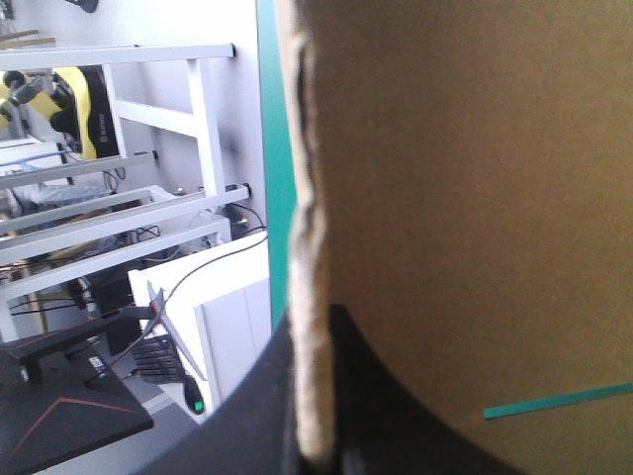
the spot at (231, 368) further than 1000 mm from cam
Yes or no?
yes
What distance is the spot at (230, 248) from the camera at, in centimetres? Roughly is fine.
Roughly 170 cm from the viewpoint.
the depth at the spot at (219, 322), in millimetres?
Approximately 1324 mm.
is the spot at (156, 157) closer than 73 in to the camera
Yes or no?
no
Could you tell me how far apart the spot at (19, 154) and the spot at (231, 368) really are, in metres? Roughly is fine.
Roughly 2.58 m in a straight line.
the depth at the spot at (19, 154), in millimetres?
3187 mm from the camera.
